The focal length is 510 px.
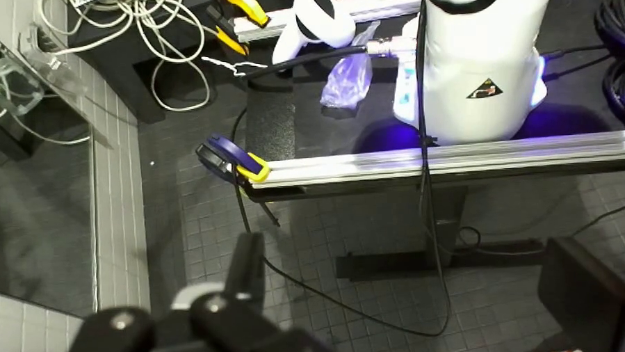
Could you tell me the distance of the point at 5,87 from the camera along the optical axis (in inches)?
55.80

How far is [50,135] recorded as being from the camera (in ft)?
6.216

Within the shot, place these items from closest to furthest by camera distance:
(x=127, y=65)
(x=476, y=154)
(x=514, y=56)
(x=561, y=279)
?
(x=561, y=279) < (x=514, y=56) < (x=476, y=154) < (x=127, y=65)

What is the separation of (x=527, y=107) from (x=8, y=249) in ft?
5.763

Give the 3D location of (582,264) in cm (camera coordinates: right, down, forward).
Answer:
(7.3, 2.4, 13.8)

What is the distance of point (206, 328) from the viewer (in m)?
0.104

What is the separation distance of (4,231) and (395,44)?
1.666 metres

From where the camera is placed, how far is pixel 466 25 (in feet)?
1.509

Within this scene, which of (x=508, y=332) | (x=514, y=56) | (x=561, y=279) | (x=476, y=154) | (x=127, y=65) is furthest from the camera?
(x=127, y=65)

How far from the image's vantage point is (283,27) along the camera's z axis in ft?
2.548

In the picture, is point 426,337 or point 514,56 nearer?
point 514,56

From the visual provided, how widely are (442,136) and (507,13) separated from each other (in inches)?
7.86

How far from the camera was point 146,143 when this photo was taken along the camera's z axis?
2.025m

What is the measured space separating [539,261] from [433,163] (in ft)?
3.581

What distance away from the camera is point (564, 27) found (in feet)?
2.320

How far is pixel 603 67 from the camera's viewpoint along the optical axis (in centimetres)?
66.0

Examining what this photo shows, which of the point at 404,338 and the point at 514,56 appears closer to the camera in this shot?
the point at 514,56

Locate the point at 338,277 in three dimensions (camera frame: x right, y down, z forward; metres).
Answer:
(0.086, 0.330, 1.636)

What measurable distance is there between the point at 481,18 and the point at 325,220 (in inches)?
51.90

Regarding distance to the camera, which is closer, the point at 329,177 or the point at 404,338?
the point at 329,177

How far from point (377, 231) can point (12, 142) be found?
139.6 cm

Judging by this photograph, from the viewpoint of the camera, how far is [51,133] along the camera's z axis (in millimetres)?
1893

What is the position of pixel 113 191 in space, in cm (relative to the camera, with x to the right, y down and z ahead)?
(-66.7, 5.3, 170.8)
